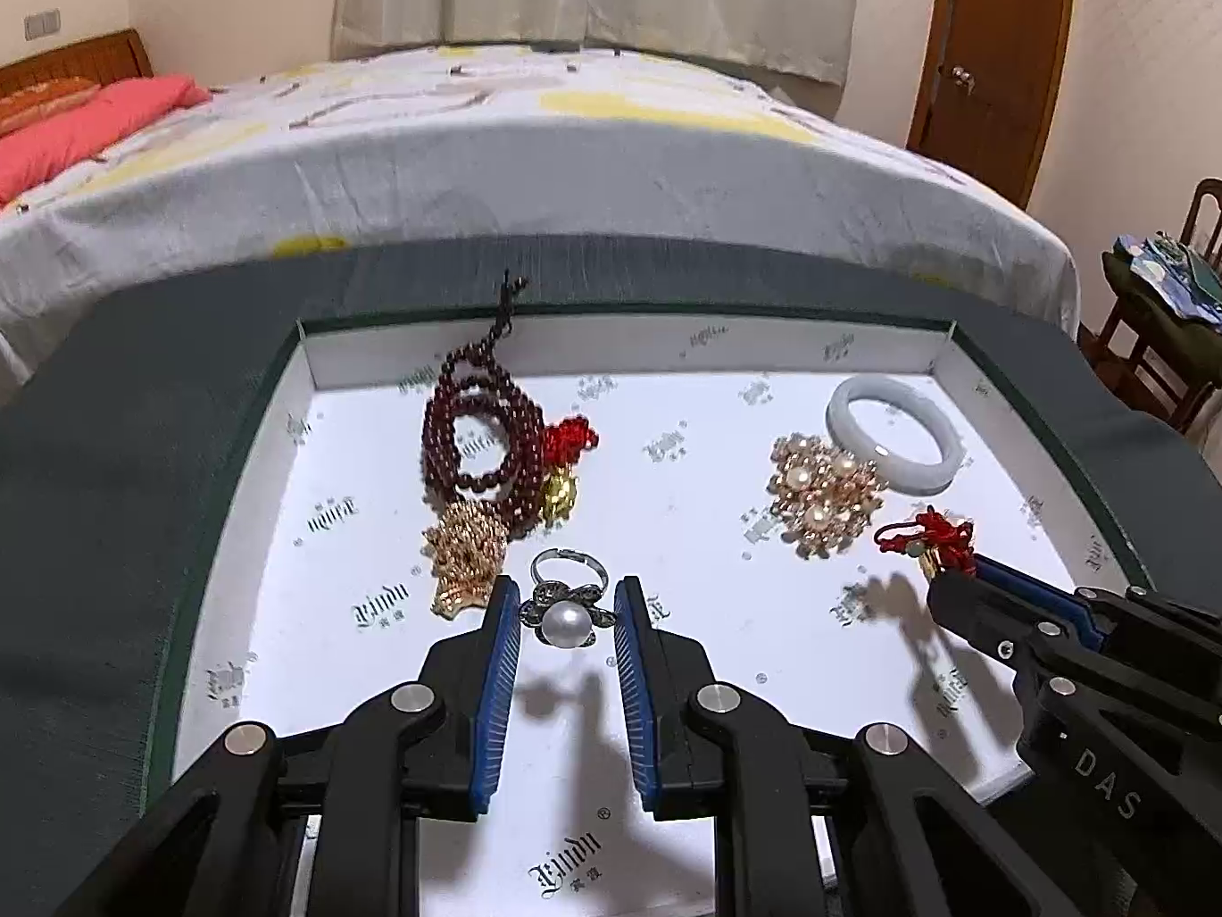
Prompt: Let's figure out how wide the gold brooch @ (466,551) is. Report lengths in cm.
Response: ~2 cm

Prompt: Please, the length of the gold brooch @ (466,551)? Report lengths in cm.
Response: ~3 cm

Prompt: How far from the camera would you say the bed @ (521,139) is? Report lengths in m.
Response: ~0.37 m

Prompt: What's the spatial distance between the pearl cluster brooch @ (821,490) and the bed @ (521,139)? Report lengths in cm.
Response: ~34 cm

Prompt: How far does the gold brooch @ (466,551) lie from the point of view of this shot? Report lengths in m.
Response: ~0.16 m

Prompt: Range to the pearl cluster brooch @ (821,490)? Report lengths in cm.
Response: ~18 cm

